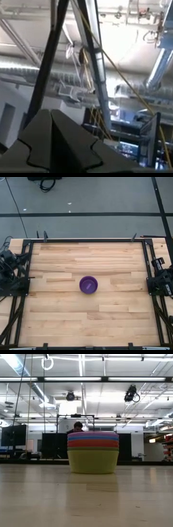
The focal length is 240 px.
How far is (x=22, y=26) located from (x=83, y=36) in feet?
5.731

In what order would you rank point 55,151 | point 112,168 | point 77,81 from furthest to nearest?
point 77,81
point 55,151
point 112,168

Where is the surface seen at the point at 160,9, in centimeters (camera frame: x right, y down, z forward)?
(84.9, -92.4, 307.8)

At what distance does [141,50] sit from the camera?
3995 mm

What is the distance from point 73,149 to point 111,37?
12.379 ft

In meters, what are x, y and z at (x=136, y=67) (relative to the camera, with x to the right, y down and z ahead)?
(0.849, -0.345, 4.520)

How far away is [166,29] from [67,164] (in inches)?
118.84

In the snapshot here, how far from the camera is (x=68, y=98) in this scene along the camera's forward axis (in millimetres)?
5626

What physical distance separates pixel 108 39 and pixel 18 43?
4.989 ft

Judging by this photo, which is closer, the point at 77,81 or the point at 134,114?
the point at 77,81

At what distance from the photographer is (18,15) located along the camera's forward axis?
10.848 feet

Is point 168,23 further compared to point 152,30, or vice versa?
point 152,30

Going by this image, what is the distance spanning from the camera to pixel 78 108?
5938mm

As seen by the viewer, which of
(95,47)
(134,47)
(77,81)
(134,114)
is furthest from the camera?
(134,114)

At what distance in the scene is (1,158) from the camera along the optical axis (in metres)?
0.062

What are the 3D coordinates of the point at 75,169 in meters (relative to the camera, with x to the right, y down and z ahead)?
(-0.003, 0.024, 0.071)

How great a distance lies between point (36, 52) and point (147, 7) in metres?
2.298

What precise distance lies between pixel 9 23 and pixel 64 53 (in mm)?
1151

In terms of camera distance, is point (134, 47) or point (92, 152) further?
point (134, 47)

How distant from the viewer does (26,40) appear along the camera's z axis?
4.249 m

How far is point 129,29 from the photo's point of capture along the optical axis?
3484 mm

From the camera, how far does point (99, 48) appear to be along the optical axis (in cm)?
286.9

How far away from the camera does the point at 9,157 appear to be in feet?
0.203
